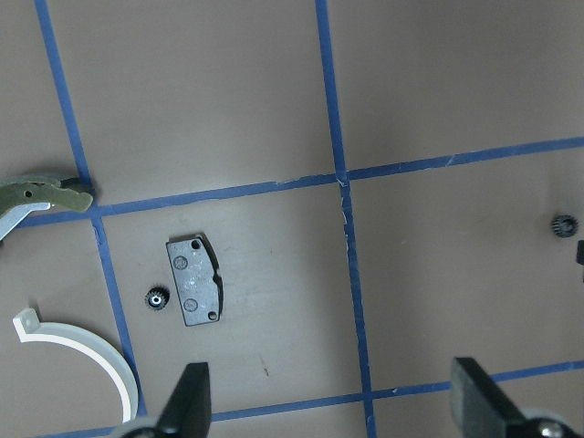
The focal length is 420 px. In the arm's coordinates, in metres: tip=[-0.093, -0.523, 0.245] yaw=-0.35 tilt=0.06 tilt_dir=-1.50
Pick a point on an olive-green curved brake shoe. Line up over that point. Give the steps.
Olive-green curved brake shoe: pixel (29, 193)
Spot straight below the gripper: (302, 235)
Gap right in the picture ≈ -0.249 m
Gap up in the picture ≈ 0.049 m
Picture right, in the arm's axes = (cos(yaw), sin(yaw)) = (cos(-0.35), sin(-0.35)) = (0.939, -0.343)
Picture up, in the arm's axes = (-sin(yaw), cos(yaw)) = (0.343, 0.939)
Move = gap right × picture right + gap up × picture up = -0.249 × (0.939, -0.343) + 0.049 × (0.343, 0.939) = (-0.217, 0.131) m
New position = tip + move = (-0.093, -0.523) + (-0.217, 0.131) = (-0.310, -0.392) m
Distance to move = √((-0.217)² + 0.131²) = 0.253 m
Already lined up (within 0.02 m)? 0.253 ≥ 0.02, so no
